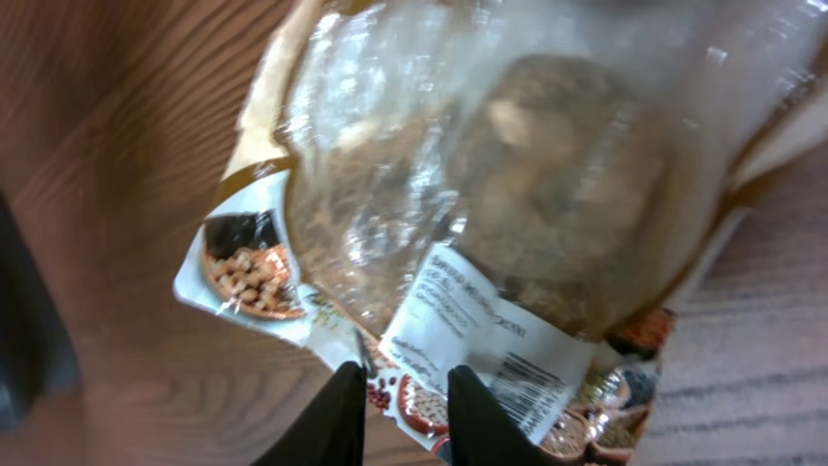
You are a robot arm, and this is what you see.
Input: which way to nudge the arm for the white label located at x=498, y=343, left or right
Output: Right
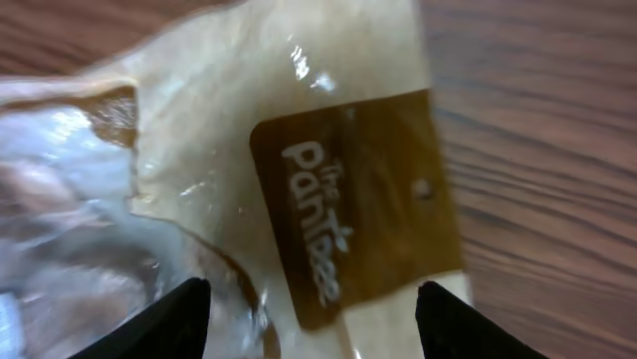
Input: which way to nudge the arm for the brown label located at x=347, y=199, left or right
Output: Right
